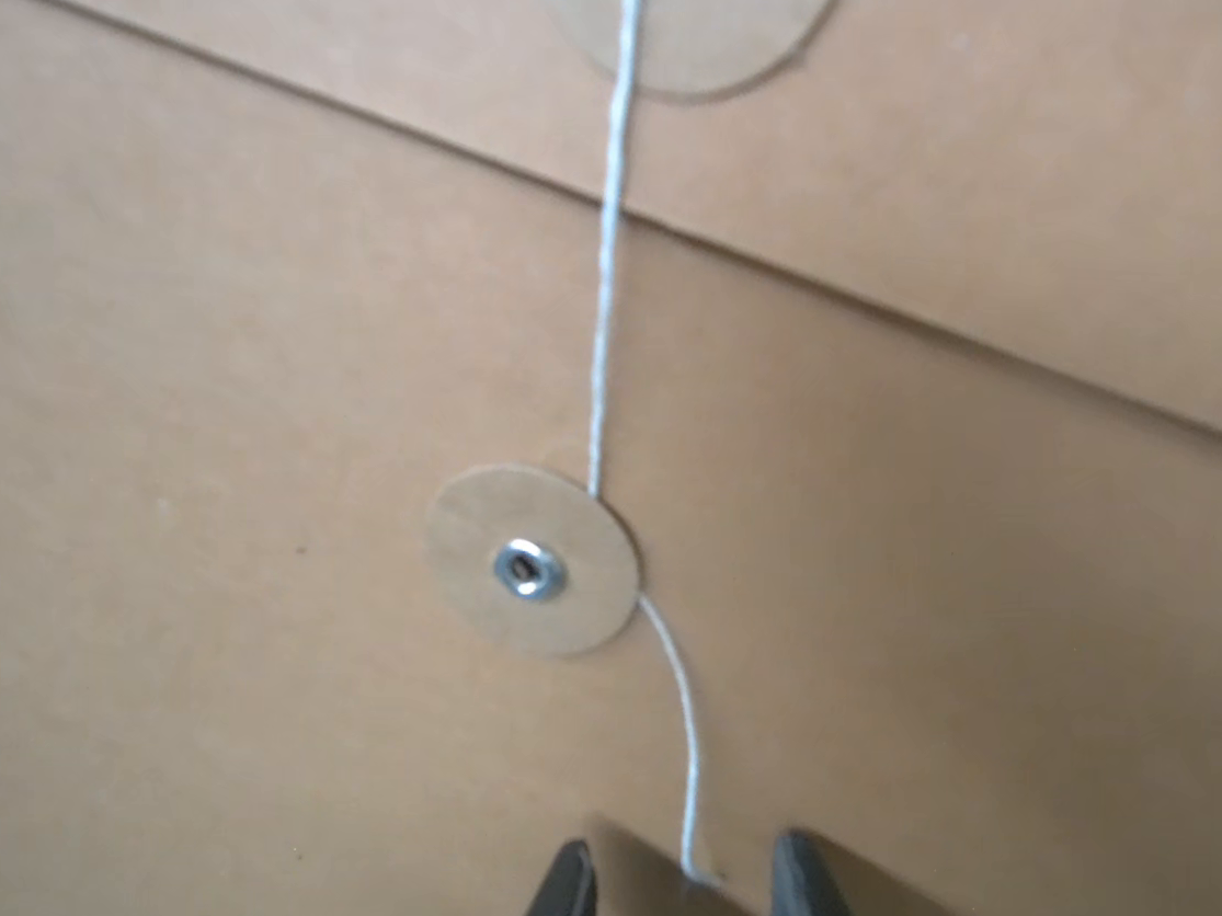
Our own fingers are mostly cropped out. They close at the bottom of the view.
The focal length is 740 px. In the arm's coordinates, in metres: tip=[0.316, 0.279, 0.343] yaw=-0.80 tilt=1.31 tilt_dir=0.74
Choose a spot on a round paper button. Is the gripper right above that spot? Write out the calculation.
Round paper button: pixel (530, 576)
Where the gripper would land: (685, 879)
Gap right in the image ≈ -0.022 m
Gap up in the image ≈ 0.016 m
Image right, in the arm's axes = (cos(yaw), sin(yaw)) = (cos(-0.80), sin(-0.80)) = (0.697, -0.717)
Image up, in the arm's axes = (-sin(yaw), cos(yaw)) = (0.717, 0.697)
Move = gap right × image right + gap up × image up = -0.022 × (0.697, -0.717) + 0.016 × (0.717, 0.697) = (-0.004, 0.027) m
New position = tip + move = (0.316, 0.279) + (-0.004, 0.027) = (0.312, 0.306) m
Distance to move = √((-0.004)² + 0.027²) = 0.027 m
Lined up (within 0.02 m)? 0.027 ≥ 0.02, so no
